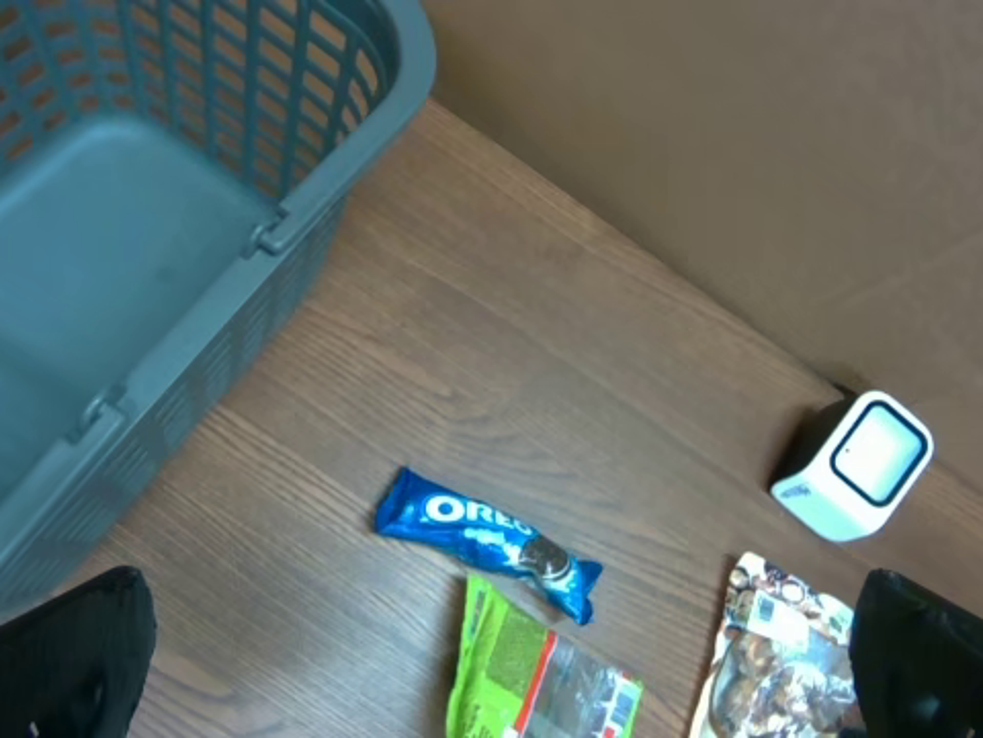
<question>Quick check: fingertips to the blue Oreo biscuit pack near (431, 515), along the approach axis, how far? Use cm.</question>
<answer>Estimated 34.6 centimeters.</answer>
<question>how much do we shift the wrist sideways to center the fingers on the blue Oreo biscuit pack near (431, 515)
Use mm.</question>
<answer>I'd say 51 millimeters left.</answer>
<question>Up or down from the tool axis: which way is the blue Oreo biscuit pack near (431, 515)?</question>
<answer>It's down.</answer>
